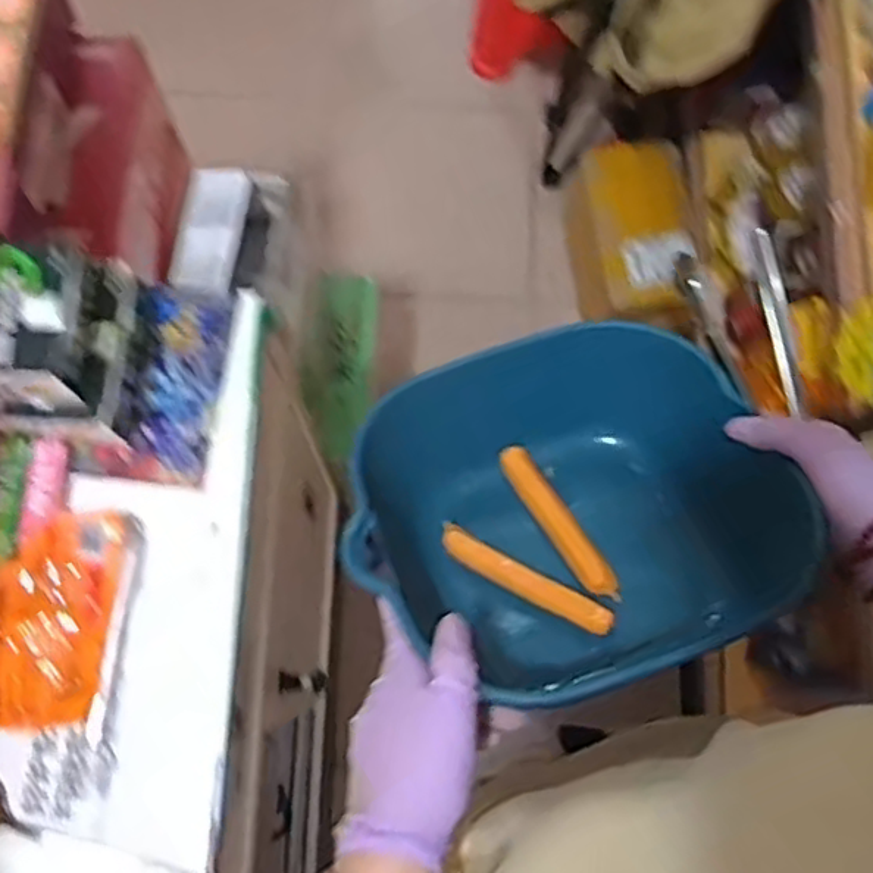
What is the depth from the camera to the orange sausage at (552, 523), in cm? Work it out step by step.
Edges: (506, 448), (616, 600)
Physical size across the line of sight ≈ 12.9 cm
Apparent size = √((616 − 506)² + (600 − 448)²) = 188 px
Focal length ≈ 860 px
Depth = focal length × physical size / apparent size = 860 × 12.9 / 188 = 59.0 cm
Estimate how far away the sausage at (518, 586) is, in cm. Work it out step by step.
Edges: (442, 537), (611, 629)
Physical size across the line of sight ≈ 12.7 cm
Apparent size = √((611 − 442)² + (629 − 537)²) = 192 px
Depth = focal length × physical size / apparent size = 860 × 12.7 / 192 = 56.9 cm
